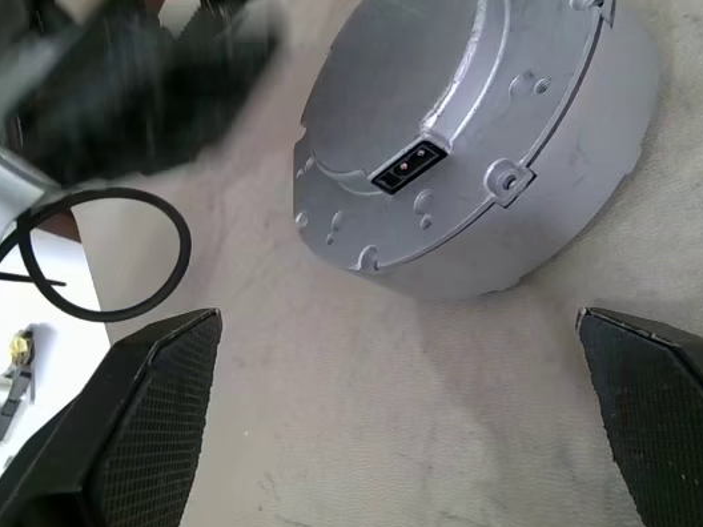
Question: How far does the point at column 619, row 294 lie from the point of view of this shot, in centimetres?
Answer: ~10.3cm.

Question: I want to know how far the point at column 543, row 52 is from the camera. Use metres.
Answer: ~0.094m.

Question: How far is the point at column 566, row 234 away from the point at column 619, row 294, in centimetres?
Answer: ~1.6cm.

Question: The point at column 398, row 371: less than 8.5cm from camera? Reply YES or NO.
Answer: NO.

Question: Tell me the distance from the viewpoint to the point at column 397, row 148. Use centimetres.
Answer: ~10.1cm.

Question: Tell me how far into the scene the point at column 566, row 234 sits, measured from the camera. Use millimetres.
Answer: ~106mm.

